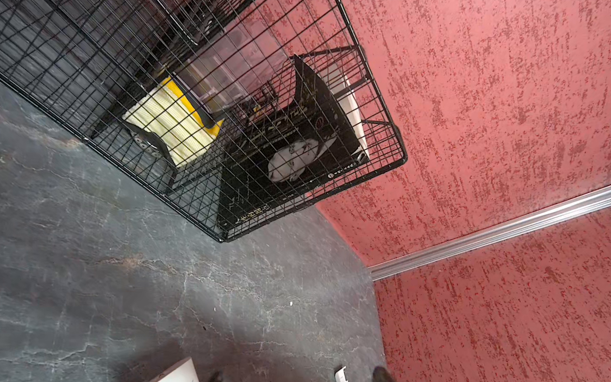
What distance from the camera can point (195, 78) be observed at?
0.309 meters

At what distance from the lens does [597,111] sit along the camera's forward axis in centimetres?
60.6

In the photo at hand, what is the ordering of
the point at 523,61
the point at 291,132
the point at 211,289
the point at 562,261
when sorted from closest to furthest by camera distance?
the point at 211,289 → the point at 291,132 → the point at 523,61 → the point at 562,261

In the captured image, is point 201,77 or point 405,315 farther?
point 405,315

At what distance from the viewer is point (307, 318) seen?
50.2 cm

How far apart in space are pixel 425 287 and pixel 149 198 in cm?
82.4

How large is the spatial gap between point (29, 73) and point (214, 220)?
22.0cm

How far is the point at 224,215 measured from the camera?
390 millimetres

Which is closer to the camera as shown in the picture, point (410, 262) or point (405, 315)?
point (405, 315)

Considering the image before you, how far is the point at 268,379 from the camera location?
359 millimetres

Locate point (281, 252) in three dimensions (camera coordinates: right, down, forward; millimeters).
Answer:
(-42, 101, 509)

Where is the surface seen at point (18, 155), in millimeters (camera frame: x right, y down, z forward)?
(-221, -25, 225)

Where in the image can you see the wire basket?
[376, 92]

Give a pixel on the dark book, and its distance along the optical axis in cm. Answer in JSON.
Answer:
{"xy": [282, 151], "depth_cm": 38.8}

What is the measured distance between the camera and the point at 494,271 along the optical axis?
81.0 cm

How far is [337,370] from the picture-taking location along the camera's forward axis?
1.705 feet

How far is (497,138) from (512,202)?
23.9 cm

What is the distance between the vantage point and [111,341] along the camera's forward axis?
22.6 centimetres

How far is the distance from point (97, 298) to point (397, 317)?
0.834 metres
